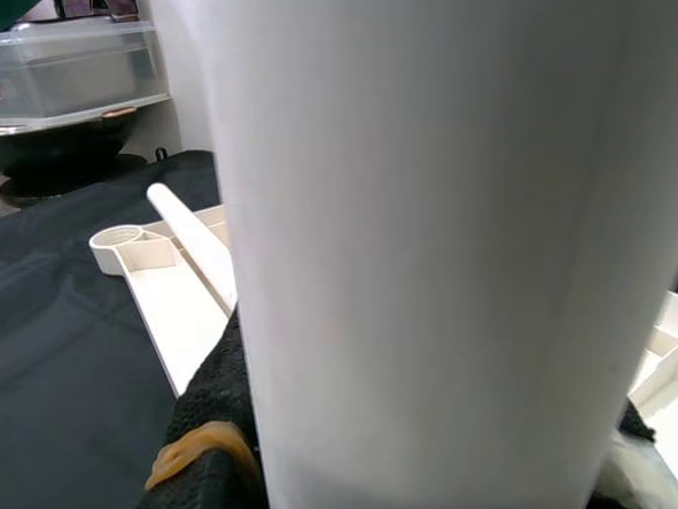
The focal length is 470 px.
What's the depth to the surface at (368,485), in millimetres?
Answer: 62
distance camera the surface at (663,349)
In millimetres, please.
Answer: 315
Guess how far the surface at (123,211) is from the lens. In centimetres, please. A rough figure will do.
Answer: 61
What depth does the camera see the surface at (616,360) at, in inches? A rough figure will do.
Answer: 2
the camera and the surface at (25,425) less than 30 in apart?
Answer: yes
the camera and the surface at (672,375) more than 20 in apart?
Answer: no
